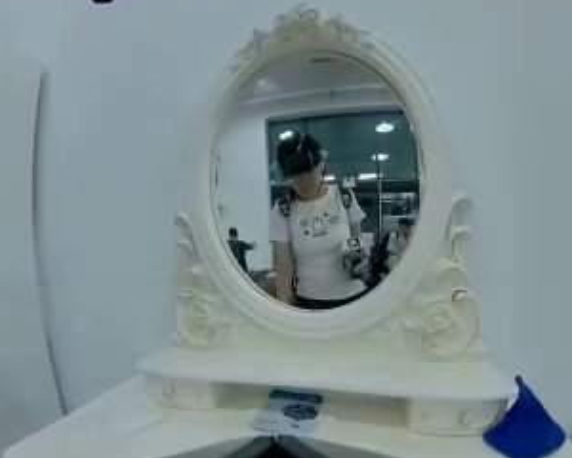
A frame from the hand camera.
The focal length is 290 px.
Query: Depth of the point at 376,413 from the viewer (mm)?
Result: About 471 mm from the camera.
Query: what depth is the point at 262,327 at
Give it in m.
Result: I'd say 0.588 m.
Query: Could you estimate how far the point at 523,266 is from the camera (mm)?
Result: About 483 mm from the camera.
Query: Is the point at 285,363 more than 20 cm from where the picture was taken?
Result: Yes
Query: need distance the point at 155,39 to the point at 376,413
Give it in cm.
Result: Just about 109.7 cm.
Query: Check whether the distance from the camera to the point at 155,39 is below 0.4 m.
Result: No
